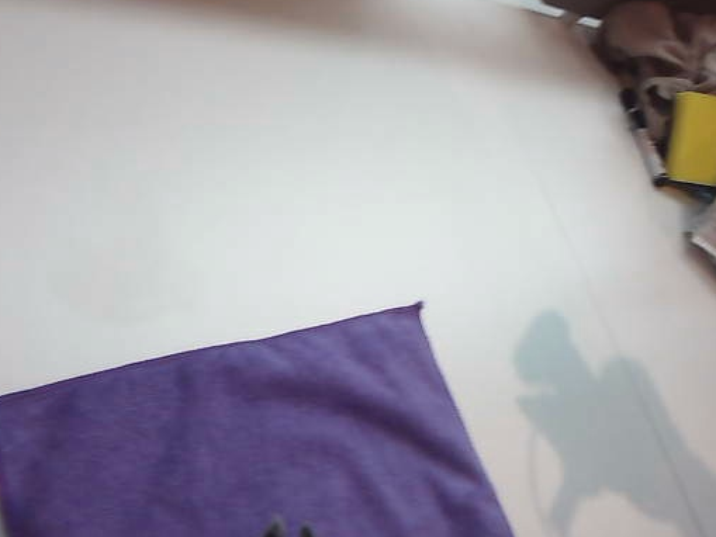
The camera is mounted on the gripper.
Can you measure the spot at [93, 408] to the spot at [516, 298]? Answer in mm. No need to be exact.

Just about 362 millimeters.

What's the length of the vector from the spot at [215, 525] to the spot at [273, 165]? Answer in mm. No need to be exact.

Roughly 262 millimeters.

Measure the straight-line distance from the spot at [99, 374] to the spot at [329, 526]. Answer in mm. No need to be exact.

Somewhere around 157 millimeters.

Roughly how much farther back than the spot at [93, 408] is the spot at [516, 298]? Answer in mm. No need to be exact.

That's about 232 millimeters.

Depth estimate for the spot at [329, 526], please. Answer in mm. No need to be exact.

367 millimeters or so.

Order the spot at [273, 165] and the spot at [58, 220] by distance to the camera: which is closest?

The nearer one is the spot at [58, 220].

